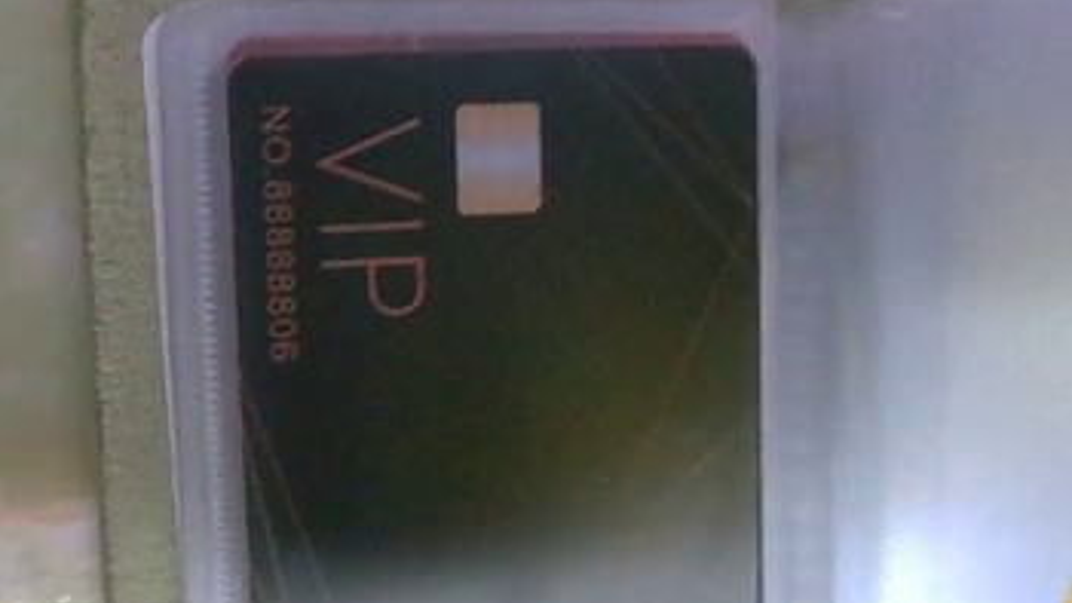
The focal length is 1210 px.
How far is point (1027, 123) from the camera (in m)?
0.13
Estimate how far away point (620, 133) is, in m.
0.12
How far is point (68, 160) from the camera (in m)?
0.12
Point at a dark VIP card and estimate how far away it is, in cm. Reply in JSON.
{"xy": [494, 246], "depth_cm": 12.2}
